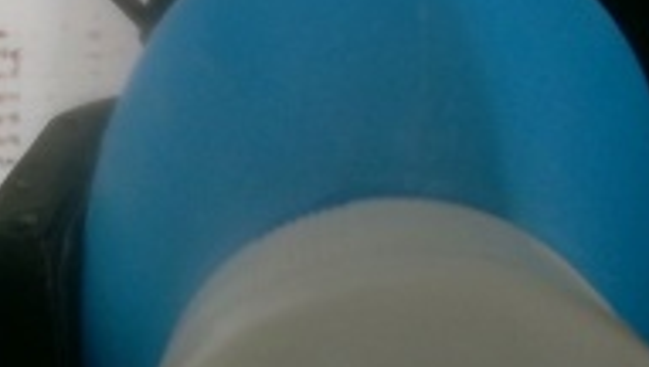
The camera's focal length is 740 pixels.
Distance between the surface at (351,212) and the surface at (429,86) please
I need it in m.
0.017 m or so.
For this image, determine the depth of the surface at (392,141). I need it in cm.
The depth is 7.5 cm.
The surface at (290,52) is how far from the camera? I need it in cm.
Somewhere near 7.7 cm.
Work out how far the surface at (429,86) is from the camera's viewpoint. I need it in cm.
Estimated at 7.7 cm.
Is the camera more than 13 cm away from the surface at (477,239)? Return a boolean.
False
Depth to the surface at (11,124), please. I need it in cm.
Close to 36.8 cm.
